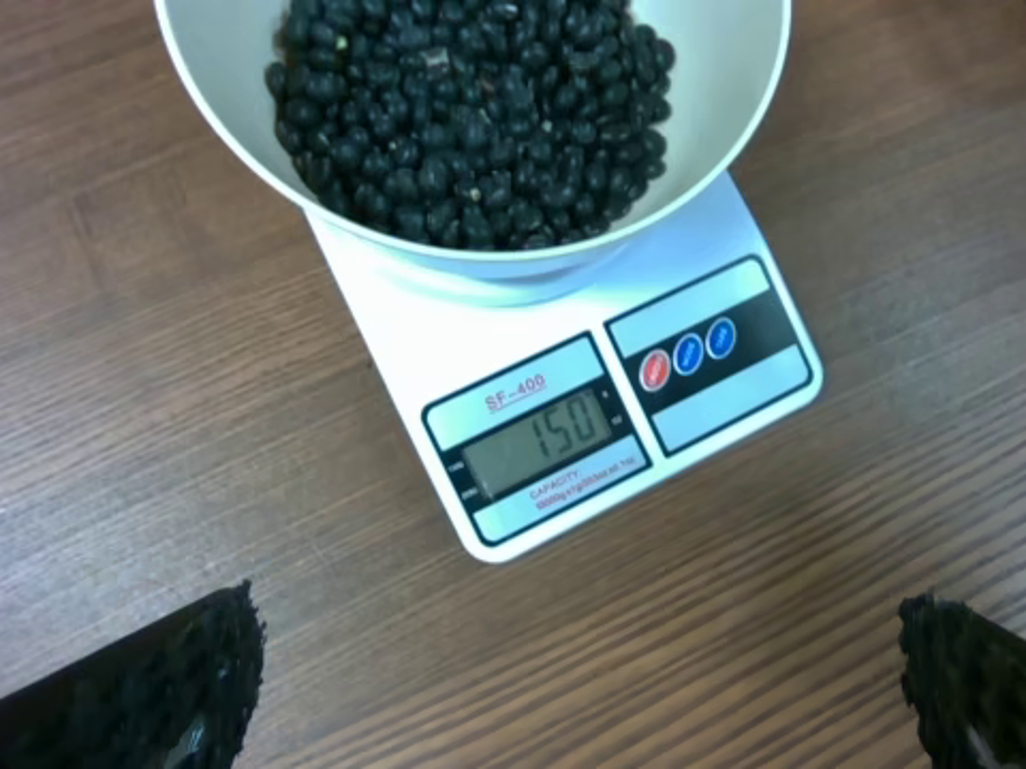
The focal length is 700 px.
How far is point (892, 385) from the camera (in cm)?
29.5
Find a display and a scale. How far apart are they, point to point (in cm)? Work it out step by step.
Display: pixel (565, 428), depth ~ 25.4 cm
Scale: pixel (584, 391), depth ~ 25.6 cm
Gap across the image ~ 1.5 cm
Depth gap = 25.6 - 25.4 = 0.2 cm
Straight-line distance = sqrt(gap across the image**2 + depth gap**2) = sqrt(1.5**2 + 0.2**2) = 1.5 cm
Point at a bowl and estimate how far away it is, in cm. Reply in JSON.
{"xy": [727, 33], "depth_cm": 22.5}
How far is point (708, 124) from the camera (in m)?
0.224
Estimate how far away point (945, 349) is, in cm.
30.0
